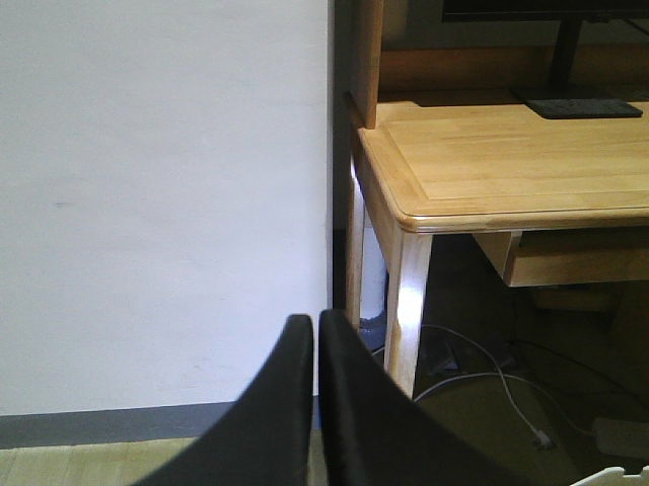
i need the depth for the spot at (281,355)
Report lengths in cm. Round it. 9 centimetres.
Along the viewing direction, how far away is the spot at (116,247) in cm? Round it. 90 centimetres.
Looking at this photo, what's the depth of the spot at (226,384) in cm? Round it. 110 centimetres.
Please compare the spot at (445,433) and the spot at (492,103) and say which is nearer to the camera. The spot at (445,433).
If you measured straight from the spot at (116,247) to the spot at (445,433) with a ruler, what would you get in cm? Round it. 91 centimetres.
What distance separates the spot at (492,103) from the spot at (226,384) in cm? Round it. 79 centimetres.
